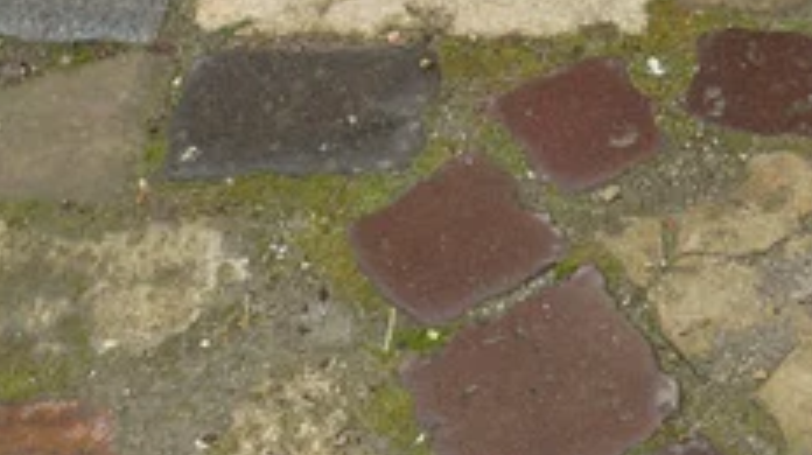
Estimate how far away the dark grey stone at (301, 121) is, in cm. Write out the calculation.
Edge pixels: (171, 114), (432, 107)
True span ≈ 31.0 cm
Apparent span = sqrt((432 - 171)^2 + (114 - 107)^2) = 261 px
Focal length ≈ 1780 px
Distance = focal length * true span / apparent span = 1780 * 31.0 / 261 = 211.4 cm
